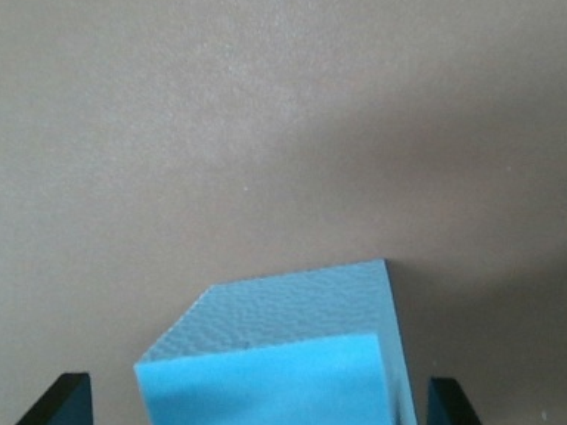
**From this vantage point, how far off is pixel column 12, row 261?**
That's 0.205 m.

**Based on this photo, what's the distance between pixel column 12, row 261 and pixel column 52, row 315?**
It's about 0.023 m.

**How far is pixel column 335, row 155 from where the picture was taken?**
The camera is 0.178 m from pixel column 335, row 155.

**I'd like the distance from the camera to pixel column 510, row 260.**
It's roughly 0.174 m from the lens.

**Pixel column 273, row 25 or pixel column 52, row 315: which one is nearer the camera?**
Pixel column 273, row 25 is closer to the camera.

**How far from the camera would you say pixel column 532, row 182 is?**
Maybe 0.168 m.

